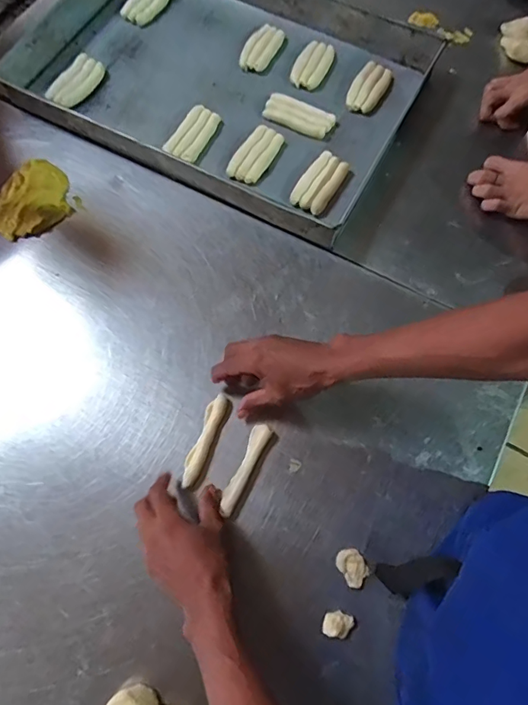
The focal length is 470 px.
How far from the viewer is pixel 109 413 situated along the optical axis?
0.61 m

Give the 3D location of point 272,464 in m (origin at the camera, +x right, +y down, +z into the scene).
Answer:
(0.010, 0.140, 0.585)

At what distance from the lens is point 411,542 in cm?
56.2

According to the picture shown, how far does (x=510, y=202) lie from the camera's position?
0.70 m

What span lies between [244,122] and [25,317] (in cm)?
46.9

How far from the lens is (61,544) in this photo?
55.9cm

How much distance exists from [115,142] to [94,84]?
159mm

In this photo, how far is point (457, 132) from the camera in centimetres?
79.1

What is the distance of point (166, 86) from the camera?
0.82m

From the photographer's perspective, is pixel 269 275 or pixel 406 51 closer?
pixel 269 275

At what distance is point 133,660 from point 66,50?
96.4cm

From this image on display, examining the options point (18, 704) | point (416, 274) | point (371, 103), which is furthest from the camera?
point (371, 103)

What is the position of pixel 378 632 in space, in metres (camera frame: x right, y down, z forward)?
(0.129, 0.318, 0.535)

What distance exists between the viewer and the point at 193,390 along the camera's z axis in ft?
2.04

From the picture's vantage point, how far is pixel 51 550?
557 millimetres

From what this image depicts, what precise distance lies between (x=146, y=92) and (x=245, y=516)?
71.7 centimetres

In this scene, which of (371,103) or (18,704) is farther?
(371,103)

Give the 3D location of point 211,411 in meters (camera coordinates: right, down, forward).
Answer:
(-0.067, 0.075, 0.595)

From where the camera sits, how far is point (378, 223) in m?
0.71

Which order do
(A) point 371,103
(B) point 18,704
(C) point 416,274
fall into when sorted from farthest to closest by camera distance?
(A) point 371,103, (C) point 416,274, (B) point 18,704

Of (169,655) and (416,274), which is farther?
(416,274)

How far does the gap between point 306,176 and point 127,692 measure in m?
0.69

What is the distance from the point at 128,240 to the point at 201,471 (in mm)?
357
